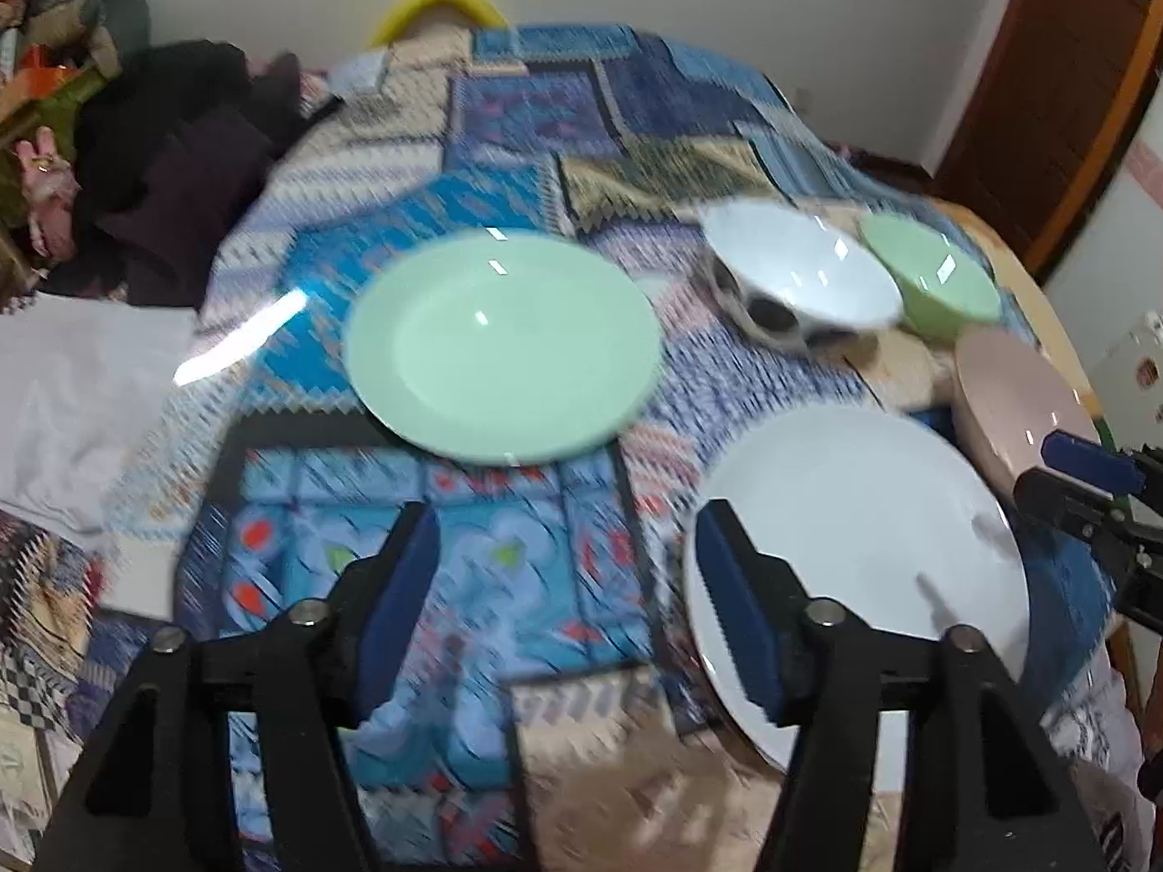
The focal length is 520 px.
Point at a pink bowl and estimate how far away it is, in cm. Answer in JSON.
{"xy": [1013, 401], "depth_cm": 26.3}
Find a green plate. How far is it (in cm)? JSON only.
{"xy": [502, 351], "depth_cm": 29.0}
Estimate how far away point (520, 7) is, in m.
1.145
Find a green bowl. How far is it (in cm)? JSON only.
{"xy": [929, 276], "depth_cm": 36.8}
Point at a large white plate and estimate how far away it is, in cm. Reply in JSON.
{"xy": [862, 552], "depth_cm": 20.6}
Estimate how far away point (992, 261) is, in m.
0.358
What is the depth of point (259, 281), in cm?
38.8
